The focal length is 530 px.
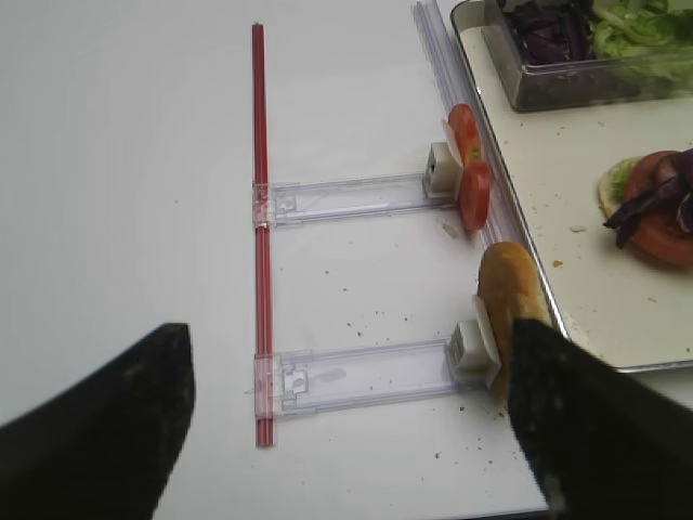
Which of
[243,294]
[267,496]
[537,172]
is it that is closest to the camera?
[267,496]

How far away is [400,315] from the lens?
354mm

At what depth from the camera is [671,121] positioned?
443 millimetres

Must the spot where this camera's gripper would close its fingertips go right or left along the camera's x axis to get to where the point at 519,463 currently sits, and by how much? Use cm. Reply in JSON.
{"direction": "right", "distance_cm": 3.2}

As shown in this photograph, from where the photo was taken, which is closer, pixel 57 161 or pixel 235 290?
pixel 235 290

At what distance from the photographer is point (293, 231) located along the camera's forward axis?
39.3cm

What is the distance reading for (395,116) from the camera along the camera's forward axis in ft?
1.50

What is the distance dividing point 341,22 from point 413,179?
21.0 centimetres

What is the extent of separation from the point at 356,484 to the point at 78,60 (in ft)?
1.48

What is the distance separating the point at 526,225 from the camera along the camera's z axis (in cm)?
37.2

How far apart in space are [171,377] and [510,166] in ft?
1.22

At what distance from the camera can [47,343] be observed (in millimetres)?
349

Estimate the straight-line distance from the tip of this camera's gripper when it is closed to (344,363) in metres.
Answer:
0.22

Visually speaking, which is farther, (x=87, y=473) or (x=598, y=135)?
(x=598, y=135)

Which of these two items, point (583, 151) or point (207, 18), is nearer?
point (583, 151)

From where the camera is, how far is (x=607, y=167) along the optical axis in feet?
1.37

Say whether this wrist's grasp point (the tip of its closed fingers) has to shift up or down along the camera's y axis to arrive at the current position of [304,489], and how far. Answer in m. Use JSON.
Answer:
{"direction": "down", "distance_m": 0.113}

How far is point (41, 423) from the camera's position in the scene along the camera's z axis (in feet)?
0.25

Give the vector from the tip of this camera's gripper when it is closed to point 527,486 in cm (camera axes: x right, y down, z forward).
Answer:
(3.2, 1.9, -2.2)

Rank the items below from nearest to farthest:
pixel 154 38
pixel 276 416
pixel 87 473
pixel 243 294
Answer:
pixel 87 473, pixel 276 416, pixel 243 294, pixel 154 38

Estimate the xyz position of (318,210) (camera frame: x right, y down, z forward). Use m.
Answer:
(-0.022, -0.019, 0.403)

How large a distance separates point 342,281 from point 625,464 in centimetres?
30.6

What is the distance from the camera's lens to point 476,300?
0.30m

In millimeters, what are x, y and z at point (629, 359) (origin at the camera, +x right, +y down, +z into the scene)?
(176, 77, 333)

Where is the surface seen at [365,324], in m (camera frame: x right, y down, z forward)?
(0.012, 0.059, 0.351)

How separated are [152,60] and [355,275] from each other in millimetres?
302

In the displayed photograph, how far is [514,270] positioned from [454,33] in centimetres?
29.9
